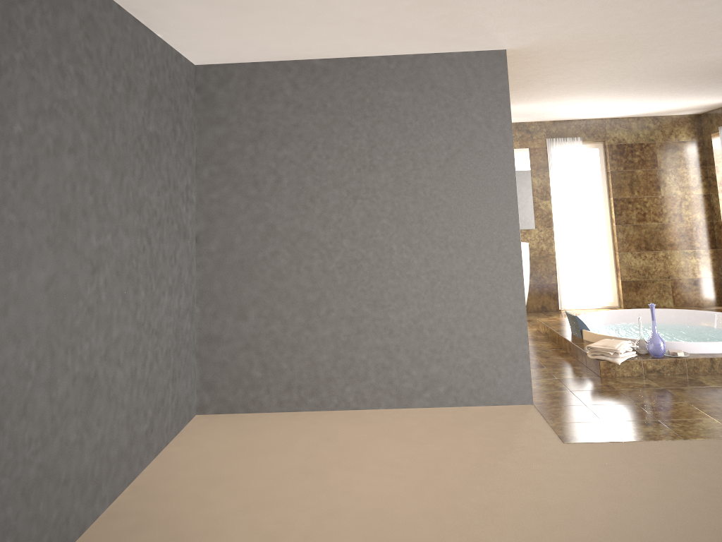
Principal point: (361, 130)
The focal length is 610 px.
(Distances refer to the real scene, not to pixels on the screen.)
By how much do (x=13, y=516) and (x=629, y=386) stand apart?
13.1 ft

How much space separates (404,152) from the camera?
4.44m

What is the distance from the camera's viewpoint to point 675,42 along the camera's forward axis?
453 centimetres

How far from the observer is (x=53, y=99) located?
2.58 m

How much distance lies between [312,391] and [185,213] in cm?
152

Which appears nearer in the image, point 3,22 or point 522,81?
point 3,22

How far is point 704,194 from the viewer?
8041 millimetres

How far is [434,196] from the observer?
4.39 m

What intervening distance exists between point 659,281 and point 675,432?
4.83 meters

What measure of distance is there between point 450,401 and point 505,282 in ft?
2.93

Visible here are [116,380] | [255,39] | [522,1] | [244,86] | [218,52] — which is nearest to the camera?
[116,380]

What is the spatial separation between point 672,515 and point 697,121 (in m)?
6.66

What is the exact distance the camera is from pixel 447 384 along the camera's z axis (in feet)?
13.8

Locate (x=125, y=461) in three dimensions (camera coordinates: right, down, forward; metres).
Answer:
(-1.20, 1.68, 3.10)

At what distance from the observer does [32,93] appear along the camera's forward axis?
2424 mm

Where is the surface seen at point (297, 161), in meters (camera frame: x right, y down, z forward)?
(-0.46, 0.22, 4.46)

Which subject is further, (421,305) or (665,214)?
(665,214)

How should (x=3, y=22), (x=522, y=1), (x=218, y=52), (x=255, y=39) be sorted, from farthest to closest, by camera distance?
1. (x=218, y=52)
2. (x=255, y=39)
3. (x=522, y=1)
4. (x=3, y=22)

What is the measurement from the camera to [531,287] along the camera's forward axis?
7959 mm

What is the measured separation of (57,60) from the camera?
2626mm

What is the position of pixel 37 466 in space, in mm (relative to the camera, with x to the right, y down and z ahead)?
(-1244, 1289, 2340)

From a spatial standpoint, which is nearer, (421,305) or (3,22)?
(3,22)

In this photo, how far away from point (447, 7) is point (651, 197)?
5846mm
